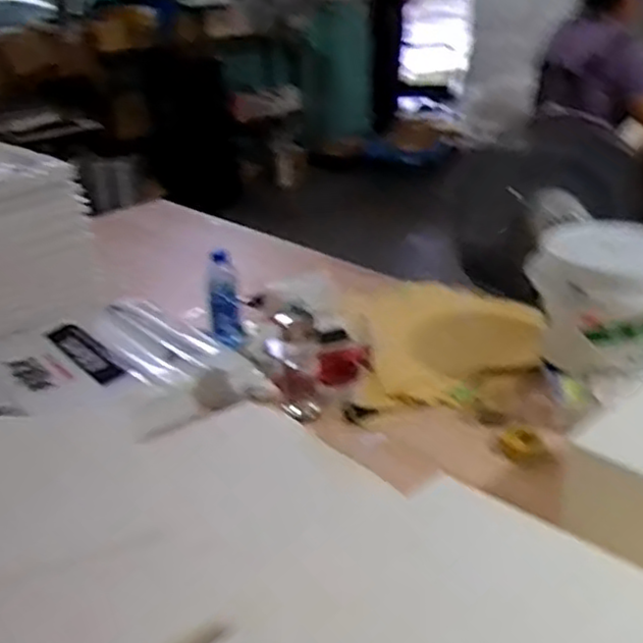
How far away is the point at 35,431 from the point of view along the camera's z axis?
1186 millimetres

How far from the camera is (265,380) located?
56.12 inches

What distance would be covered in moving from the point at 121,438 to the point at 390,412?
470 millimetres

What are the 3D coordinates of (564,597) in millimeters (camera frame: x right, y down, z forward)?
(196, 224, 602)

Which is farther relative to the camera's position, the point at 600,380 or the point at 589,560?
the point at 600,380

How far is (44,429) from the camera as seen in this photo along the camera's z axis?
1.19m

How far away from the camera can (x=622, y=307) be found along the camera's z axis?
121.8 centimetres

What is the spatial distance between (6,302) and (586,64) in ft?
6.12

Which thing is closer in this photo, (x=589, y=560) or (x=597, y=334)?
(x=589, y=560)

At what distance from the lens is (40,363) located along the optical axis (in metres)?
1.51

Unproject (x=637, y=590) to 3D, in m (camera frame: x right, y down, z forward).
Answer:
(0.243, 0.207, 0.574)

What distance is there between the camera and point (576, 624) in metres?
0.59

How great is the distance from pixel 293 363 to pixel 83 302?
21.40 inches

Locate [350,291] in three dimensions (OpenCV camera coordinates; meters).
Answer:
(0.061, -0.063, 1.614)

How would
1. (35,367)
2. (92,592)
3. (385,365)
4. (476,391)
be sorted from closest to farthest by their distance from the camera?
(92,592) → (476,391) → (35,367) → (385,365)

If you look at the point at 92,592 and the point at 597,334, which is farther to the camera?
the point at 597,334

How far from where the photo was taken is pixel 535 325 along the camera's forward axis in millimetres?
1671

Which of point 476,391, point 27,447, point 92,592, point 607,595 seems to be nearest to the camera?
point 607,595

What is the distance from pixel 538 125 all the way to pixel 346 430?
1822mm

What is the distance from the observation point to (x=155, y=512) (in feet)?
3.15

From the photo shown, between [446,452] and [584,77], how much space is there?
1684mm

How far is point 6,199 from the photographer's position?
4.973 ft

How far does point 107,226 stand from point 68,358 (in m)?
0.80
